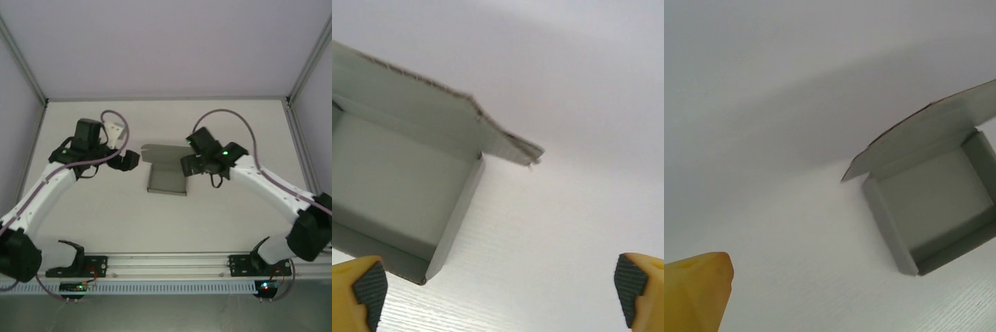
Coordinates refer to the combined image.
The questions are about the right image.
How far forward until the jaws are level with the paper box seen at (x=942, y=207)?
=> 20.0 cm.
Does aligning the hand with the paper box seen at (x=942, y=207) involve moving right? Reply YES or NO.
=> YES.
